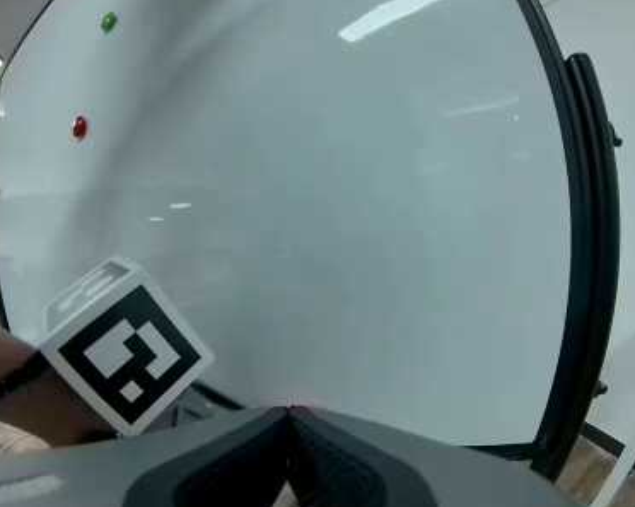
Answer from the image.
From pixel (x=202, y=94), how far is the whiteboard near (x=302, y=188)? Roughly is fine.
138 mm
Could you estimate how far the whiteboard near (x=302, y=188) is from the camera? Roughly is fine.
198 mm
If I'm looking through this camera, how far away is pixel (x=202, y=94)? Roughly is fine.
209 mm
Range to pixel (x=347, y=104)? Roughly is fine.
182 mm
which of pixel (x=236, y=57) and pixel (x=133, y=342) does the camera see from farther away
pixel (x=236, y=57)
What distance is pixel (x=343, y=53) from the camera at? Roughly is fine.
177 mm
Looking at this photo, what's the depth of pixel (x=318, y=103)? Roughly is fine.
187 mm
